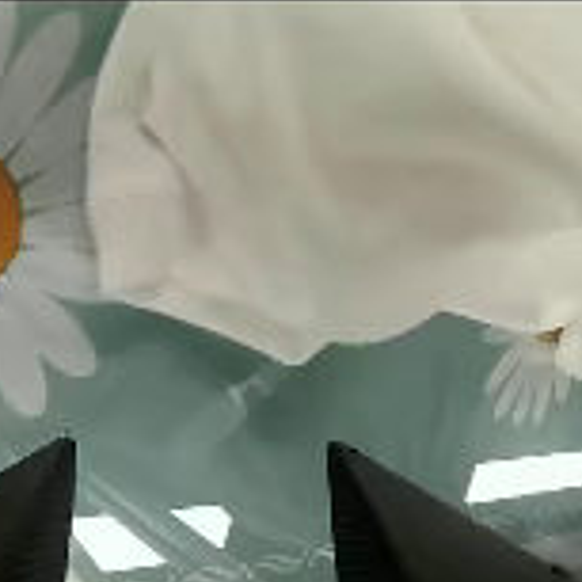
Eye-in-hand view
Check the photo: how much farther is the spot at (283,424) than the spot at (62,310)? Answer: 77 millimeters
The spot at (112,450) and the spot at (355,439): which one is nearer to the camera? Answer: the spot at (112,450)
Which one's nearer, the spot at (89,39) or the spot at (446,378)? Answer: the spot at (89,39)
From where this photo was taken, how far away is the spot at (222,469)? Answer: 316 millimeters
